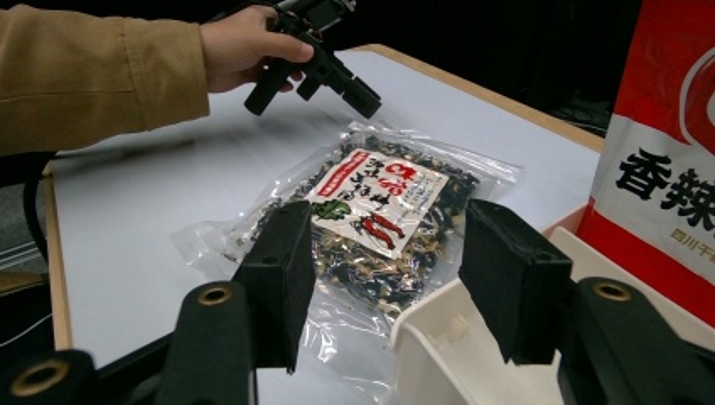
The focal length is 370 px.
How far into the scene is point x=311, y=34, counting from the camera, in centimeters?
37.6 cm

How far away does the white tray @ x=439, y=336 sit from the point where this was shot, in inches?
8.8 in

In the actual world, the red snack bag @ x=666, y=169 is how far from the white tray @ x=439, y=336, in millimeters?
160 mm

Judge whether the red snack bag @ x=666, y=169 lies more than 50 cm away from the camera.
no

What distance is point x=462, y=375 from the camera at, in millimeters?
219 mm

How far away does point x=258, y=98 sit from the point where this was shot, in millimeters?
402 mm

